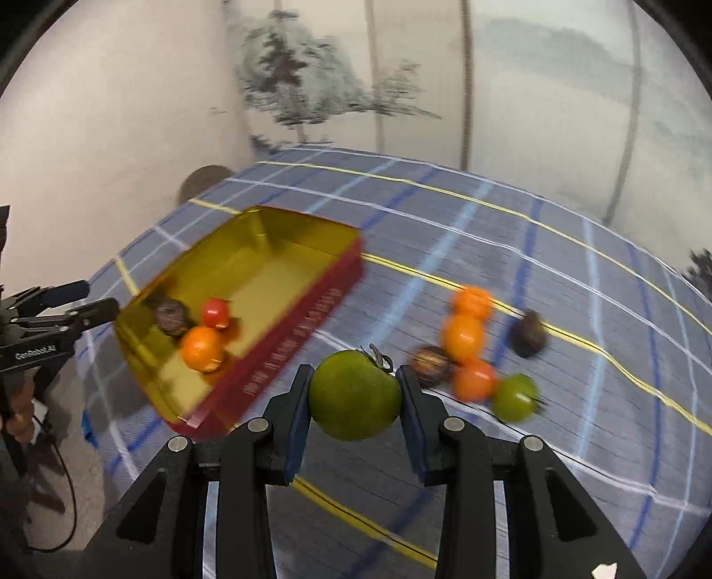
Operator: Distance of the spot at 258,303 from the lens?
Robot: 0.270 m.
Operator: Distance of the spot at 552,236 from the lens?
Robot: 0.310 m.
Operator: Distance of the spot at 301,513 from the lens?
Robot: 0.136 m.
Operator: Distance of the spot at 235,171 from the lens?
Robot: 1.588 m.
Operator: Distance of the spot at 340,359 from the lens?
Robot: 0.100 m.
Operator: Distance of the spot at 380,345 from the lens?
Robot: 0.222 m.
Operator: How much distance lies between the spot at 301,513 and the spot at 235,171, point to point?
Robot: 1.941 m.
